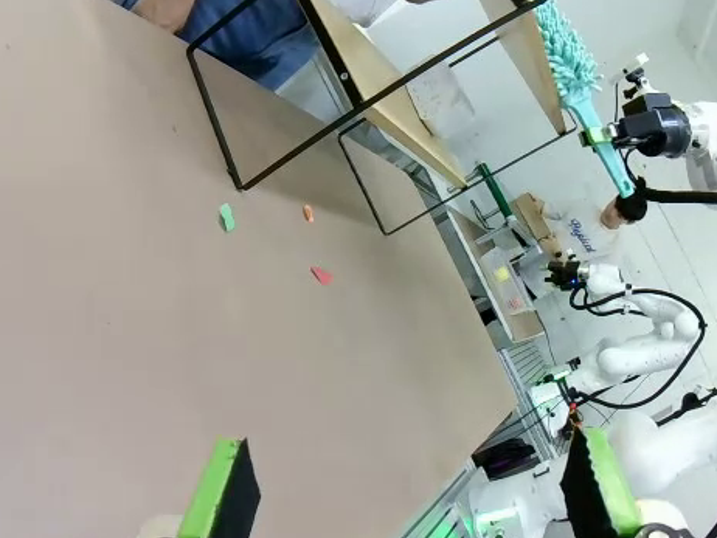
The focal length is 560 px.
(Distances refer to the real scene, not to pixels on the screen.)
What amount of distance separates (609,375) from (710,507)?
7.104 ft

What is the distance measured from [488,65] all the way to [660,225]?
164.0 centimetres

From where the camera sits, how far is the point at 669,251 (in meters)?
3.390

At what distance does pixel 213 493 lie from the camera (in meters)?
0.116

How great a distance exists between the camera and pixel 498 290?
220.7 cm

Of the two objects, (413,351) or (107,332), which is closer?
(107,332)

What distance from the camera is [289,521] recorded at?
38.2 centimetres

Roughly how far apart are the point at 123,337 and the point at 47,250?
0.075m

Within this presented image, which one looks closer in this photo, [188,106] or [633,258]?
[188,106]

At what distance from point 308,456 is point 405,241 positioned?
2.066 feet

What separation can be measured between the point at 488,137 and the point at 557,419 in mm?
2284

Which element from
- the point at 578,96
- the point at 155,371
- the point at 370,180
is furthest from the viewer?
the point at 370,180

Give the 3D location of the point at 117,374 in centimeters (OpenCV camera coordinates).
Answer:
(-14.8, 6.3, 31.9)

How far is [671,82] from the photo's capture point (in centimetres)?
337.2

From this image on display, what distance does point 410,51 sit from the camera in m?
2.305

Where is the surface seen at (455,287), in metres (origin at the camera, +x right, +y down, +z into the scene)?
(0.206, 0.039, 1.180)

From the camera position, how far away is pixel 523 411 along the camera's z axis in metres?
2.059

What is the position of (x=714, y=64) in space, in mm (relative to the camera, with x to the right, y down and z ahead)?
(2347, -1390, 3037)

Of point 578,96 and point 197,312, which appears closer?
point 197,312

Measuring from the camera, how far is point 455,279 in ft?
3.968

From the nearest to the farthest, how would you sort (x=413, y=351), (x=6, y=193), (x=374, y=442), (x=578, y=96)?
1. (x=6, y=193)
2. (x=374, y=442)
3. (x=578, y=96)
4. (x=413, y=351)

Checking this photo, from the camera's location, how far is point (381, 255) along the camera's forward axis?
0.868 meters

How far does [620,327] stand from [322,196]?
10.803 ft
